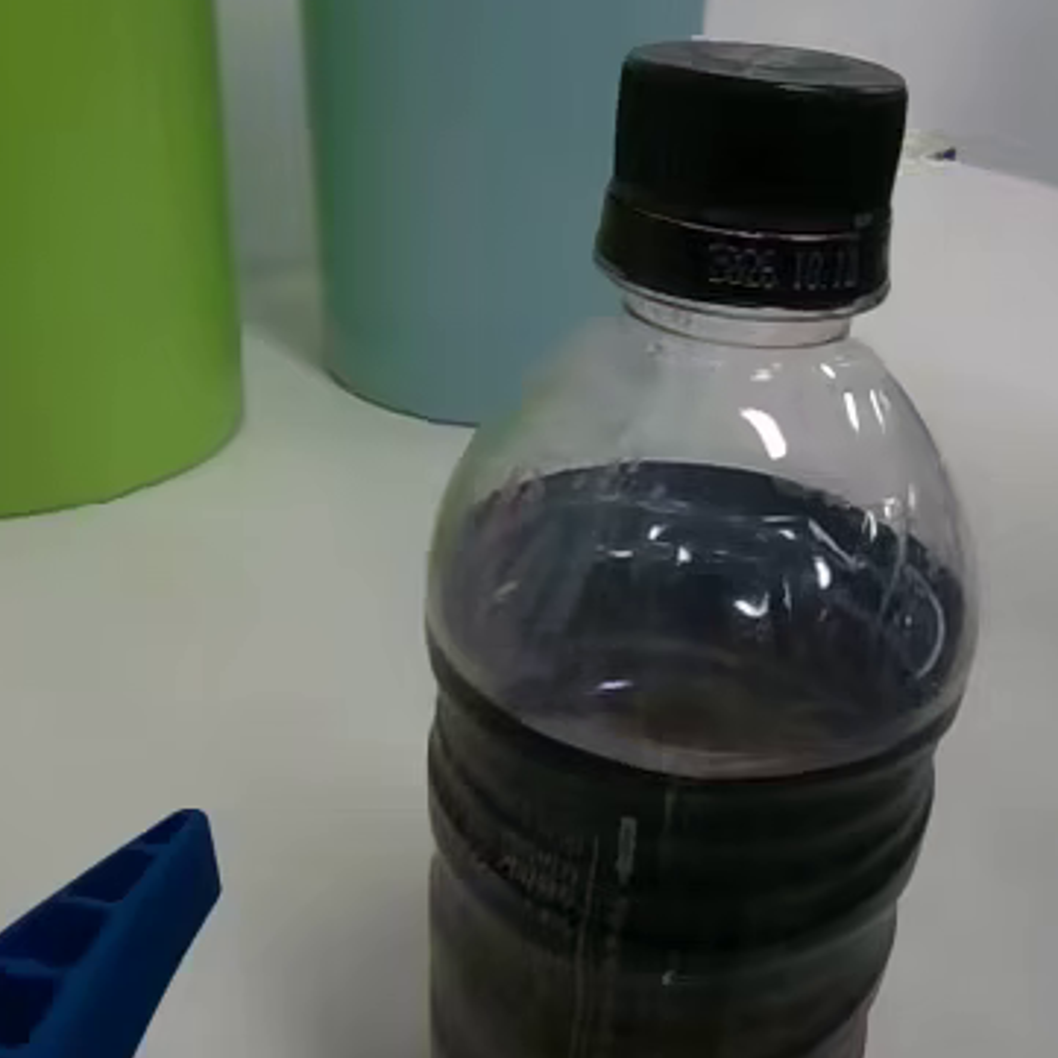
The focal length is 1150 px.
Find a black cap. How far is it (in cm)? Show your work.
Position in the image: (737, 174)
Edges: (617, 161), (888, 191)
Size in the image = √((888 - 617)² + (191 - 161)²) = 273 px
Actual size ≈ 2.7 cm
Depth = focal length · actual size / size in the image = 1150 · 2.7 / 273 = 11.4 cm
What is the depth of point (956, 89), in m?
0.923
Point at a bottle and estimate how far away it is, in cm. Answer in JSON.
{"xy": [698, 663], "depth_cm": 11.9}
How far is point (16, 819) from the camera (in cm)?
25.9
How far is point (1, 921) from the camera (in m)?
0.234
